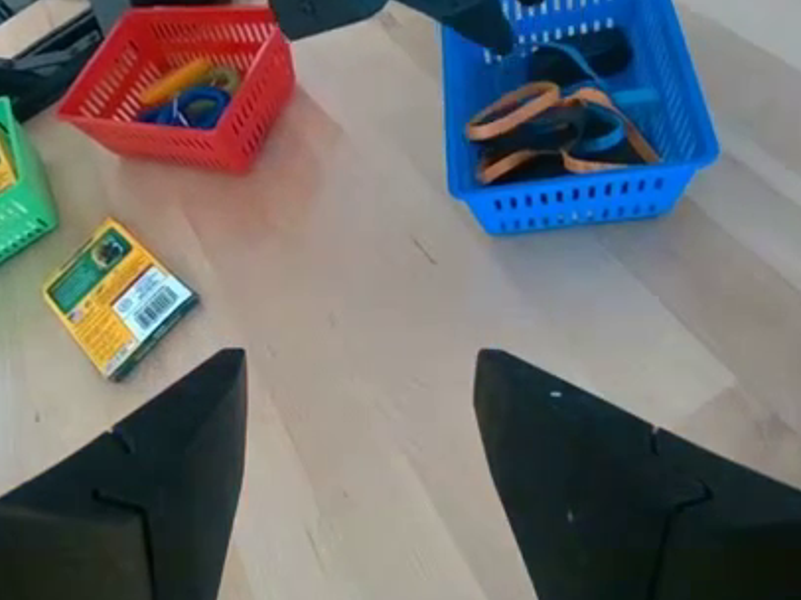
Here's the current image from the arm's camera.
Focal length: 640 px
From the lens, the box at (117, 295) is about 41.0 cm away.
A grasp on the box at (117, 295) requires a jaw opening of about 7.1 cm.
